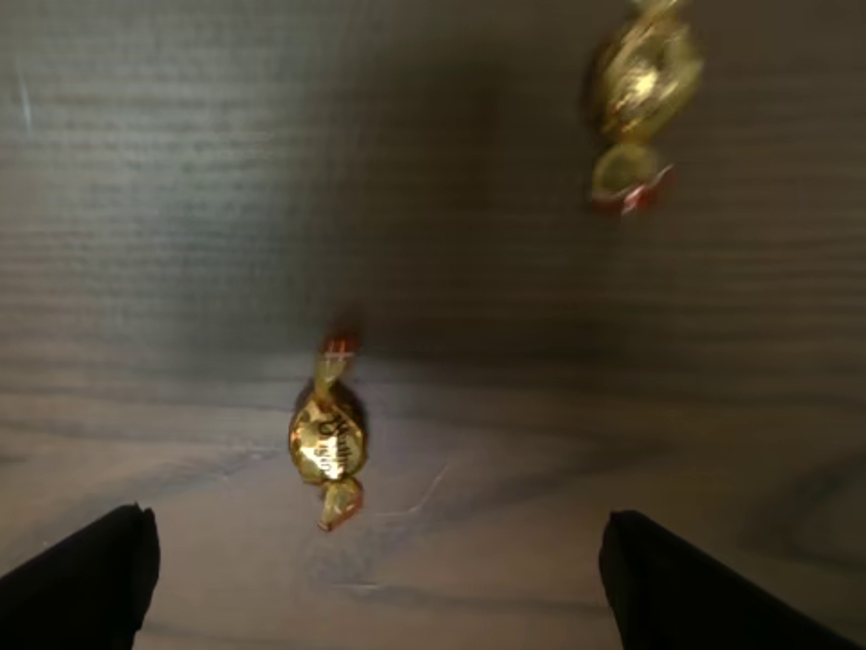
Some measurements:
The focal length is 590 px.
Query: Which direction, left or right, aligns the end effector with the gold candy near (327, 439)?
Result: Left.
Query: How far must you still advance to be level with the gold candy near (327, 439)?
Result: 5.0 centimeters.
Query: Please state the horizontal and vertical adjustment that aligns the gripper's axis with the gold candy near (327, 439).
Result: Left 1.7 centimeters, then down 2.5 centimeters.
